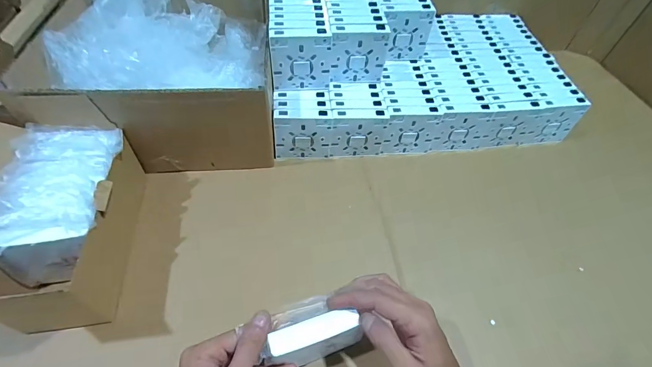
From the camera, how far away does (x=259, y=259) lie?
453 millimetres

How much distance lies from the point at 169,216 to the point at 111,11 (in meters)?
0.334

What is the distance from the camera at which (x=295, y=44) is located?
45.4cm

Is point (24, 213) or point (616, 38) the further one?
point (616, 38)

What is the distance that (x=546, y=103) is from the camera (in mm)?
532

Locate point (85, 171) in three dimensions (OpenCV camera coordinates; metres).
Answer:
(-0.266, -0.013, 0.368)

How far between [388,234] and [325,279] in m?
0.110

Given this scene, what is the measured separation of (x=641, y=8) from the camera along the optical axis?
0.667 m

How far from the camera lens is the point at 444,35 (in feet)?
2.109

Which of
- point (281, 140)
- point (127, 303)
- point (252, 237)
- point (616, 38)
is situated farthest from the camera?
point (616, 38)

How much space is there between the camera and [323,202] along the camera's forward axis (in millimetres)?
497

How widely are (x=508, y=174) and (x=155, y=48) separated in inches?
24.43

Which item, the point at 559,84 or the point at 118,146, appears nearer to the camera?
the point at 118,146

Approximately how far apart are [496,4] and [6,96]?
830 millimetres

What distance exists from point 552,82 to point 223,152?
0.565 metres

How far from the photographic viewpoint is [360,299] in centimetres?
30.0

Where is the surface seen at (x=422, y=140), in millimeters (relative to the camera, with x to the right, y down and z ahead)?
(160, -71, 546)

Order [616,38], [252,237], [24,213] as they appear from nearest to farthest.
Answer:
[24,213] < [252,237] < [616,38]

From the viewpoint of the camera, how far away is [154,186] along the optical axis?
1.588 feet

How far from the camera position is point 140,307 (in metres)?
0.386

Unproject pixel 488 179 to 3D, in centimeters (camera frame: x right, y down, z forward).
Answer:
(30.9, -0.7, 62.3)

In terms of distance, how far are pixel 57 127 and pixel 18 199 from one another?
0.366 feet

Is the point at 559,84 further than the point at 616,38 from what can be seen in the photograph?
No
